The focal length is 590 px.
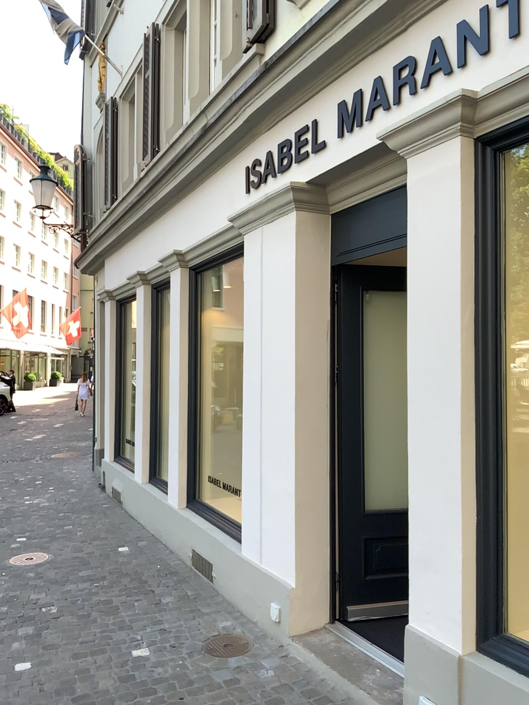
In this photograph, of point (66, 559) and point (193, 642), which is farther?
point (66, 559)

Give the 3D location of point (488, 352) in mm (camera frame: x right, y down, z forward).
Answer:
(885, 8, 2350)

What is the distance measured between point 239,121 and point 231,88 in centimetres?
27

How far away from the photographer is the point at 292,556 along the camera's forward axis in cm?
348

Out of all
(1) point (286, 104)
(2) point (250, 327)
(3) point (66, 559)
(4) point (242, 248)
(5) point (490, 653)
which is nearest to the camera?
(5) point (490, 653)

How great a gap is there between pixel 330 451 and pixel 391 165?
1693mm

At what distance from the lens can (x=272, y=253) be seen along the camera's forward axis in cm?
366

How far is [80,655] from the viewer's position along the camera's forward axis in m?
3.34

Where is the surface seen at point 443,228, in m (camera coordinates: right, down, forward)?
(0.73, -0.50, 2.42)

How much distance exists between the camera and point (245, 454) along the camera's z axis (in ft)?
12.3

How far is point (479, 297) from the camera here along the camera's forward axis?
2.36 meters

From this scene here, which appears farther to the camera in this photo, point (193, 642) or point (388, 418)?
point (388, 418)

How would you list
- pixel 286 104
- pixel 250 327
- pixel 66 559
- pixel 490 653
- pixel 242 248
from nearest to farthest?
1. pixel 490 653
2. pixel 286 104
3. pixel 250 327
4. pixel 242 248
5. pixel 66 559

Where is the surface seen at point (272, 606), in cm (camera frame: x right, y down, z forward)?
(4, 153, 353)

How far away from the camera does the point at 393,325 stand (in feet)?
12.6

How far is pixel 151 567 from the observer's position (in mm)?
4781

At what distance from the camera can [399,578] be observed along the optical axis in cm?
365

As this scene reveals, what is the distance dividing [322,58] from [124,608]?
360cm

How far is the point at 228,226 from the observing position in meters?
4.20

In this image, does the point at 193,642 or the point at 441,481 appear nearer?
the point at 441,481

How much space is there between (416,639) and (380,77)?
253 centimetres

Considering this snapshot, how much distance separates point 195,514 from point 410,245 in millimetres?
3166

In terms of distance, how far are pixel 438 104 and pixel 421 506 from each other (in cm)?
164
